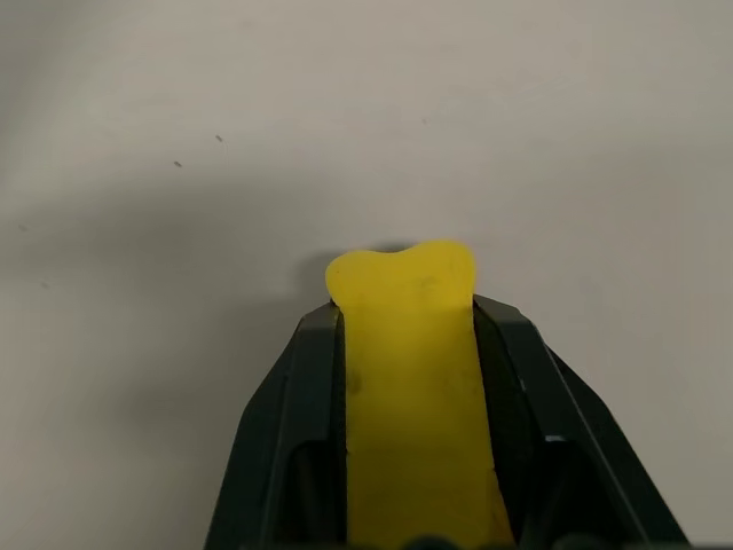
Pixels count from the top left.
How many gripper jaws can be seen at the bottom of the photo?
There are two gripper jaws in view.

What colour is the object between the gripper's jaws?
The object between the jaws is yellow.

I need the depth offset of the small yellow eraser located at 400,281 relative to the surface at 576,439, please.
33 millimeters

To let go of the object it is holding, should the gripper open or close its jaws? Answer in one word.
Open

